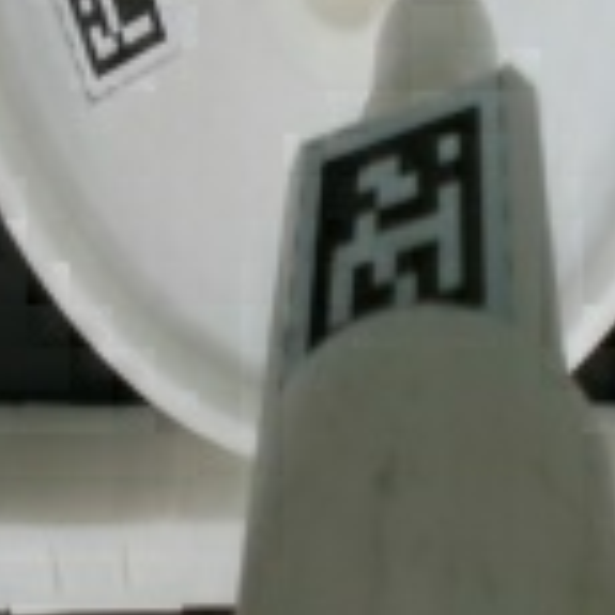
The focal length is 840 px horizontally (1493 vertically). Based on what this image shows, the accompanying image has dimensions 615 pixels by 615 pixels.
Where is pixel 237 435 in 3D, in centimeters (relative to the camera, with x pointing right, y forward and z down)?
(-2.0, 25.1, 2.1)

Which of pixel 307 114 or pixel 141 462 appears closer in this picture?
pixel 307 114

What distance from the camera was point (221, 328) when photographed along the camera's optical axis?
0.825ft

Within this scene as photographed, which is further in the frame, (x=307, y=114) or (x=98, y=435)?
(x=98, y=435)

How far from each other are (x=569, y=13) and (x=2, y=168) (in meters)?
0.146

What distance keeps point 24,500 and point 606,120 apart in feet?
0.579

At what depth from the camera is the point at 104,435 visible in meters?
0.264

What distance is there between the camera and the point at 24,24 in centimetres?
22.1

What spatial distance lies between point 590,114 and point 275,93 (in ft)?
0.276

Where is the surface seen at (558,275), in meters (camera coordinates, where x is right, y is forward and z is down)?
(0.073, 0.240, -0.005)

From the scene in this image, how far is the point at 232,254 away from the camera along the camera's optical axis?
9.54 inches

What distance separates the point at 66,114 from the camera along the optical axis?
9.04 inches

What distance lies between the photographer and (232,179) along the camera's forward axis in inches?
9.23

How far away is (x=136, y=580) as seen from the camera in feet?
0.840

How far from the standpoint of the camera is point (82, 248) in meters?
0.238

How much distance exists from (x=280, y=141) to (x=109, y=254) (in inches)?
2.05

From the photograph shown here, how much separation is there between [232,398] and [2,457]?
70 mm

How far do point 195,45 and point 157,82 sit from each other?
0.039 ft

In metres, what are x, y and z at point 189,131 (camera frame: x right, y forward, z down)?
(-0.031, 0.230, -0.026)

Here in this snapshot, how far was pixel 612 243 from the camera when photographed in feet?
0.757
